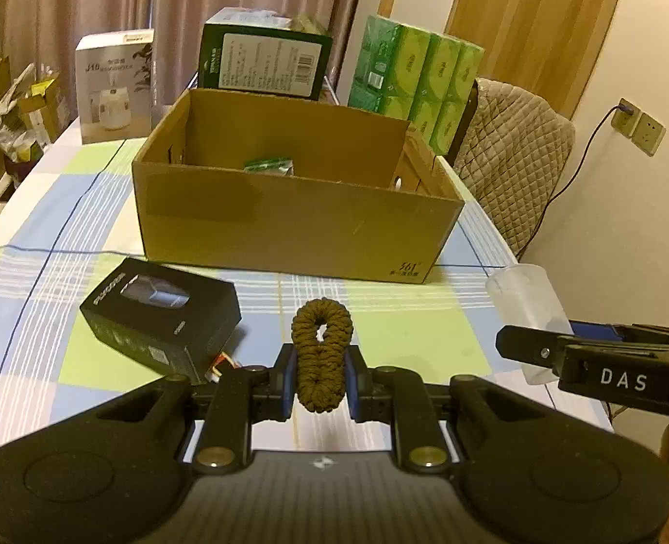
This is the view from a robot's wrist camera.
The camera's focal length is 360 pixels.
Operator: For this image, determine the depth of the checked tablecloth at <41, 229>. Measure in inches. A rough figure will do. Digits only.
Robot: 14
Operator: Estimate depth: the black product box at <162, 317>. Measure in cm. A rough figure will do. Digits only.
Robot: 25
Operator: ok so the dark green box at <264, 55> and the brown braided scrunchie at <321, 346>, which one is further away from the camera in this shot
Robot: dark green box
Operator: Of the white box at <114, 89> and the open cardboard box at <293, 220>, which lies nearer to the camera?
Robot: open cardboard box
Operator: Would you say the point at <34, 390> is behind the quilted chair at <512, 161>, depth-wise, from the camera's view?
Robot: No
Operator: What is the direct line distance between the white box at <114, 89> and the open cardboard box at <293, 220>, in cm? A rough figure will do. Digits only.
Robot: 41
